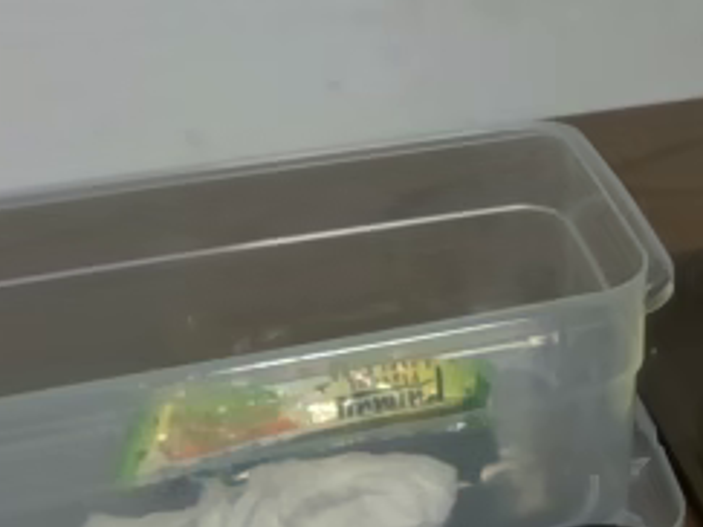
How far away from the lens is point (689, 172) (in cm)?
51.5

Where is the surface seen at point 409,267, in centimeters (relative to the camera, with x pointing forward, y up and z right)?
(37.1, -0.2, 2.4)

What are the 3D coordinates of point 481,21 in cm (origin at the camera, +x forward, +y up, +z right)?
(58.1, 15.0, 8.1)

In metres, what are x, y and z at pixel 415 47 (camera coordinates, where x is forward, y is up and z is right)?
(0.588, 0.133, 0.041)

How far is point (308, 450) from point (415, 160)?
0.420 ft

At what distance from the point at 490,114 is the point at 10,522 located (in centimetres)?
41.8

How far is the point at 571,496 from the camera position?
11.62 inches

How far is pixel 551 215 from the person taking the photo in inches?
13.70

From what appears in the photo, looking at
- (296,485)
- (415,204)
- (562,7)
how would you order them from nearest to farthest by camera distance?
(296,485)
(415,204)
(562,7)

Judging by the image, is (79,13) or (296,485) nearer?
(296,485)

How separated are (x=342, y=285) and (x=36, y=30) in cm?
30.2

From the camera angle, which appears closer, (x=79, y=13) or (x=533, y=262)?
(x=533, y=262)

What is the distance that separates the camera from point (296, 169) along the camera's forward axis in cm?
35.4

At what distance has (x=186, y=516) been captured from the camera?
27.8 centimetres

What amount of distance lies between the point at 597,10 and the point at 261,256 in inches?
12.64

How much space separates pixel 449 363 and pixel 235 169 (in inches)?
5.45

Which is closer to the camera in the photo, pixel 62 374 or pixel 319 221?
pixel 319 221

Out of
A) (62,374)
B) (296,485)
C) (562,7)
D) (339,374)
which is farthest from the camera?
(562,7)

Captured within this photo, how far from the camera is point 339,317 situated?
0.381 metres

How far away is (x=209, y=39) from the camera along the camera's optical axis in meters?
0.585

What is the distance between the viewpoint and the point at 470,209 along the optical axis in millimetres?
360

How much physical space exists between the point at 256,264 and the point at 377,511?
11.6 cm

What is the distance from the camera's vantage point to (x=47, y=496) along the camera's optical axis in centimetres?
26.3
